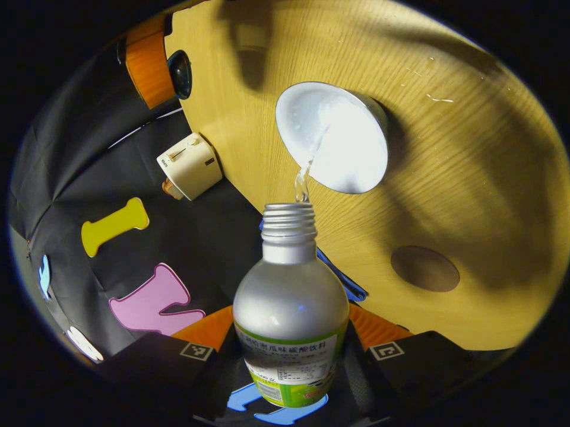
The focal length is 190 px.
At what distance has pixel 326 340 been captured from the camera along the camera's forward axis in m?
0.067

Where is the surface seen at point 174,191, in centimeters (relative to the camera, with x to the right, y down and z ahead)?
(-33.4, -7.5, 50.1)

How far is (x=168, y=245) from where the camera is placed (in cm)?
44.7

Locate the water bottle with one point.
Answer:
[290,308]

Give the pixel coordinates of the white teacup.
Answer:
[336,137]

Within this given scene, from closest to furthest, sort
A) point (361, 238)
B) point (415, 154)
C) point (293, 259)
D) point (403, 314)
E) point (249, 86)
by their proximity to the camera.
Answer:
1. point (293, 259)
2. point (415, 154)
3. point (249, 86)
4. point (361, 238)
5. point (403, 314)

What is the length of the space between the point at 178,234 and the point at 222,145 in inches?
11.87

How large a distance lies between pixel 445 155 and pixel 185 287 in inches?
20.89

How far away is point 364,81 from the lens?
3.41 inches

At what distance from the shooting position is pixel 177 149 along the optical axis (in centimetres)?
45.2

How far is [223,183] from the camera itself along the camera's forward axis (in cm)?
61.1

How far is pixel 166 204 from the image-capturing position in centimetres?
51.6

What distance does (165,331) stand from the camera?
305 millimetres

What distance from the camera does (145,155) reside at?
1.558 ft

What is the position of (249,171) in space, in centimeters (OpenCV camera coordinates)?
(-7.9, -10.6, 40.2)

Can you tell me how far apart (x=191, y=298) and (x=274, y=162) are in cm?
40.0

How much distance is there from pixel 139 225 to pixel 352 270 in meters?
0.594

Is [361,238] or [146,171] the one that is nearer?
[361,238]

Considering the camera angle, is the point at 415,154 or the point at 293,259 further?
the point at 415,154
